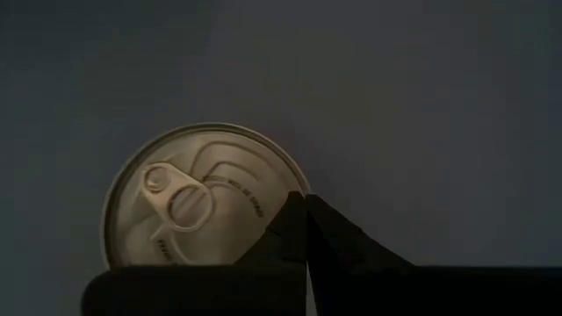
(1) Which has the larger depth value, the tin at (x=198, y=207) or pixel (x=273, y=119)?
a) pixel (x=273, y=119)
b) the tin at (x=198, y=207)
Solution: a
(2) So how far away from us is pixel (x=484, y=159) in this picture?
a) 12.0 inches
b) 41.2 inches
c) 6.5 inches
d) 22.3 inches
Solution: c
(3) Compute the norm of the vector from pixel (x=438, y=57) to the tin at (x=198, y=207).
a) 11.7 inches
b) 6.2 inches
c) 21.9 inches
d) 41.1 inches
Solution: b
